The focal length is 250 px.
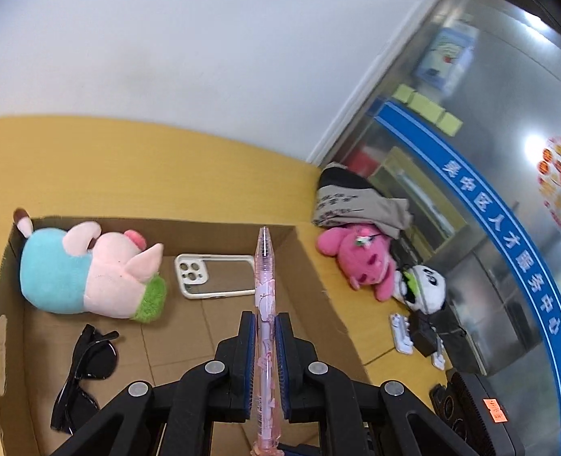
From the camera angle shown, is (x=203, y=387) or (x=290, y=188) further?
(x=290, y=188)

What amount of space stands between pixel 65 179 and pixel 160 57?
0.42 metres

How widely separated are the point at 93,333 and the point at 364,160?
105.6cm

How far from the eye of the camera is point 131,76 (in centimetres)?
50.9

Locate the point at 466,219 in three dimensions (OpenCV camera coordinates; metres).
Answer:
(0.601, -0.045, 0.633)

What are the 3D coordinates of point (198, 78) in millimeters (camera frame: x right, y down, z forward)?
(-232, -451, 612)

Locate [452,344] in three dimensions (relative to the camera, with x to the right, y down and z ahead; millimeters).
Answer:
(568, 354, 593)

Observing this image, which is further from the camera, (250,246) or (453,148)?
(453,148)

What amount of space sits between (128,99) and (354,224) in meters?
0.74

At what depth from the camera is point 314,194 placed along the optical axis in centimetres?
83.1

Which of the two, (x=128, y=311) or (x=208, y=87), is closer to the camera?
(x=128, y=311)

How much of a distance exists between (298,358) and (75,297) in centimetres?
24.4

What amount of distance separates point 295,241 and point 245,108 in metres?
0.55

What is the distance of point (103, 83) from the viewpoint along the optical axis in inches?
18.64

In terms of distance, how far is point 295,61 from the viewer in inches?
26.79

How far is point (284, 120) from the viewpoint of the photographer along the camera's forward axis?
0.85 metres

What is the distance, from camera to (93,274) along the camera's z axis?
7.64 inches

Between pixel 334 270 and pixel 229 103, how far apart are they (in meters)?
0.60

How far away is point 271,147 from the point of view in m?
0.93

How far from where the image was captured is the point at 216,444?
7.75 inches

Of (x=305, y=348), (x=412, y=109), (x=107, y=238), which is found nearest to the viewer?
(x=305, y=348)

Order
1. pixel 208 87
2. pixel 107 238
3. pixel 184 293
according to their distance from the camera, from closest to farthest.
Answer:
pixel 107 238 → pixel 184 293 → pixel 208 87

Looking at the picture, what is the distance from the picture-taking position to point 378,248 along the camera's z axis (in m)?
0.54
